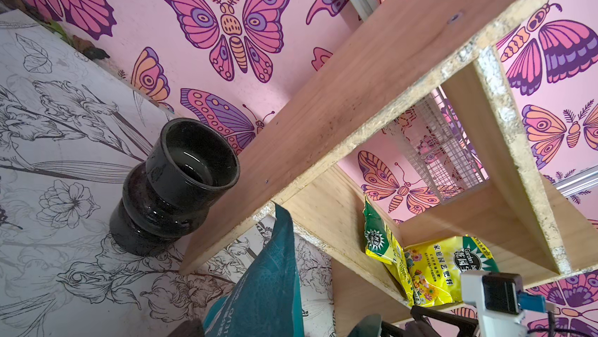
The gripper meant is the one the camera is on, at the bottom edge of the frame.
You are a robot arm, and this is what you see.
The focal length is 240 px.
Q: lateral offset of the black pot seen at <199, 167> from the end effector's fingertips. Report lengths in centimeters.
14 to the left

